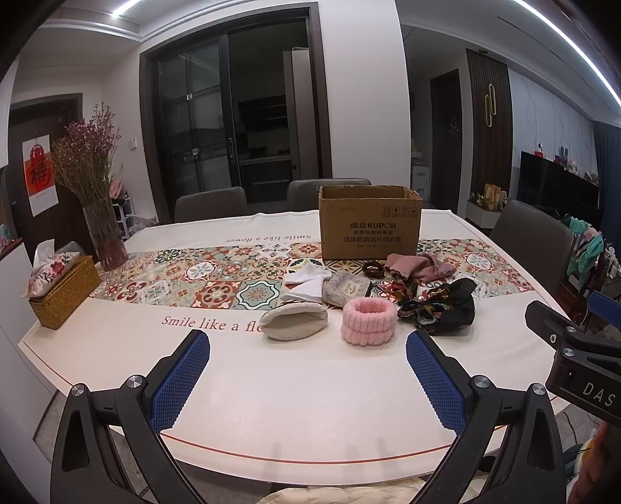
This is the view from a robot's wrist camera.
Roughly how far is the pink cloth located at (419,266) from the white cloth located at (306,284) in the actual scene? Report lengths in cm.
The distance from the pink cloth located at (419,266) to the white cloth located at (306,284) is 24.7 centimeters.

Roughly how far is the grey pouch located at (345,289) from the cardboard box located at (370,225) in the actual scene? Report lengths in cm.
The distance from the grey pouch located at (345,289) to the cardboard box located at (370,225) is 16.8 centimeters.

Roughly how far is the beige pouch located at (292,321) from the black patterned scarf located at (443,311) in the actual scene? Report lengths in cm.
The distance from the beige pouch located at (292,321) to the black patterned scarf located at (443,311) is 25.2 centimeters.

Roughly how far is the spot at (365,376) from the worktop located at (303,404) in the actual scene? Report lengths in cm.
The distance from the spot at (365,376) to the worktop located at (303,404) is 9.2 centimeters.

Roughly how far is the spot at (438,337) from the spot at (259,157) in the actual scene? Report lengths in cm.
The distance from the spot at (438,337) to the spot at (259,157) is 397.8 centimeters.

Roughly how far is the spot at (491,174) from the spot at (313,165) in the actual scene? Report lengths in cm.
The distance from the spot at (491,174) to the spot at (313,165) is 224.8 centimeters.

